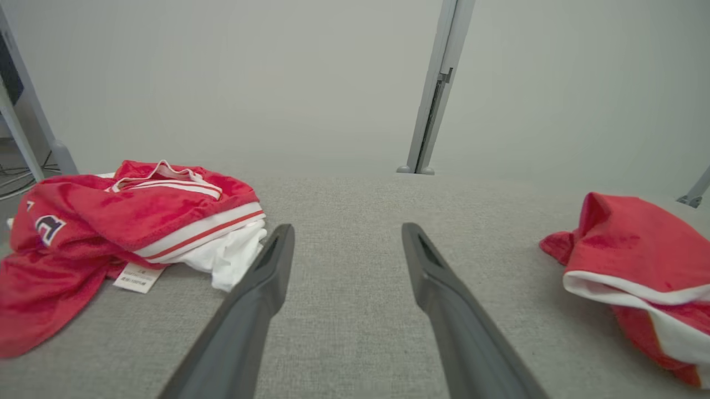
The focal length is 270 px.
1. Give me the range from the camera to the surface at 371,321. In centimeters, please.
About 19.9 centimeters.
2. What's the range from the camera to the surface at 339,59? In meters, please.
About 0.632 meters.
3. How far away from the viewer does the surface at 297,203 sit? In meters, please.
About 0.321 meters.
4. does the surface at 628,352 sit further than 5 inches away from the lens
Yes.
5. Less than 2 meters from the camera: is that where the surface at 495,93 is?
Yes.
